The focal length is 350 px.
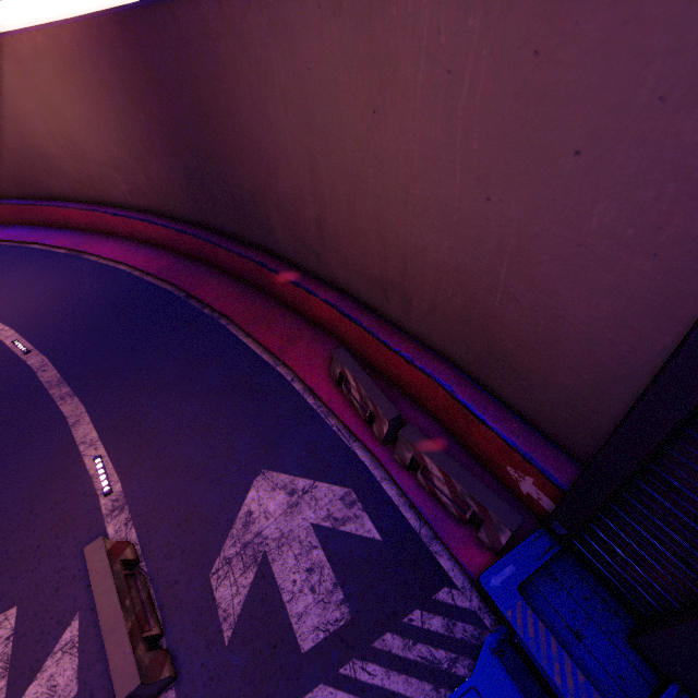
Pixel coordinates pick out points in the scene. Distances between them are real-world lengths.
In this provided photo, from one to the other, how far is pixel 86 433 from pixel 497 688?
10006mm

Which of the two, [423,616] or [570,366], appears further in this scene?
[423,616]

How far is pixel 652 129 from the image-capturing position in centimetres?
315

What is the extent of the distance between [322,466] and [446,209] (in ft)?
18.5

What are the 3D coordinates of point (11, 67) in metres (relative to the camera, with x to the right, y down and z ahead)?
(-13.43, -11.22, 13.89)

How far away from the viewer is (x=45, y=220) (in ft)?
63.2

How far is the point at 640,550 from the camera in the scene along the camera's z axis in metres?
4.56

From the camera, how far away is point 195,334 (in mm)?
11430

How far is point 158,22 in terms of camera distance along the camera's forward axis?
348 inches

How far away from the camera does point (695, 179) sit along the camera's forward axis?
305 centimetres

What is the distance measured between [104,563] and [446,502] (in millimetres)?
5994

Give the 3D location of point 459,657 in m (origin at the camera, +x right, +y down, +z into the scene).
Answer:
(1.65, 4.59, 5.20)

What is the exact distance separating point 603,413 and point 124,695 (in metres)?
7.52

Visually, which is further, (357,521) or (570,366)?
(357,521)

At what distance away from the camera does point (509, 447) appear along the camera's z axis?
6086 mm

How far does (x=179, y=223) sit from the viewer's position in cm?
1470

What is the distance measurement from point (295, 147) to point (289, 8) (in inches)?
92.1

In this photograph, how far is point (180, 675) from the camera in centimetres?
536

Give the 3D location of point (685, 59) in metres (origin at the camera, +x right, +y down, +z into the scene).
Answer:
(2.70, -2.32, 2.80)

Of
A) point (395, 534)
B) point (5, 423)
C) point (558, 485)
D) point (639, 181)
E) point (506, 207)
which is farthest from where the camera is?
point (5, 423)

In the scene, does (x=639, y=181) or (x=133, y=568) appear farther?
(x=133, y=568)

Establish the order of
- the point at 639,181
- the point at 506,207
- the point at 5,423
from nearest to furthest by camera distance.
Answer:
the point at 639,181, the point at 506,207, the point at 5,423

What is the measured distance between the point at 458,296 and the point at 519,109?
292cm
